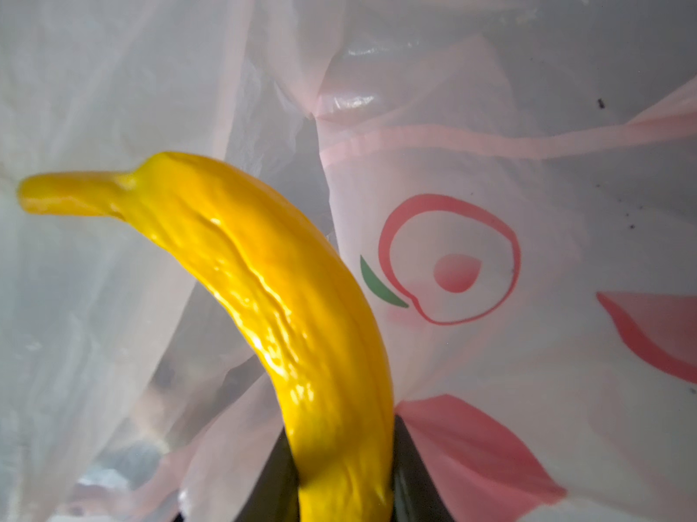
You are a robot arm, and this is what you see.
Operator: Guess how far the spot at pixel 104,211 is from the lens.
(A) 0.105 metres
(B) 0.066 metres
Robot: (B)
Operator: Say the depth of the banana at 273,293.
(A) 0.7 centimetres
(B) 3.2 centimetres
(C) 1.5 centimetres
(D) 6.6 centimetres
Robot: (D)
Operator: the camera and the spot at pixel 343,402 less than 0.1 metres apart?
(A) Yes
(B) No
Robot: (A)
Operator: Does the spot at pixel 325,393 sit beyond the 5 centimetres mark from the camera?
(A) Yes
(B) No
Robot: (A)
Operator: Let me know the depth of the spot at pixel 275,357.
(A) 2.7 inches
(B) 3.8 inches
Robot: (A)
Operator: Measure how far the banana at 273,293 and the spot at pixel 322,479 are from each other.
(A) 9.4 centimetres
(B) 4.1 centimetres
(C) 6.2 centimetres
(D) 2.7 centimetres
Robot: (B)
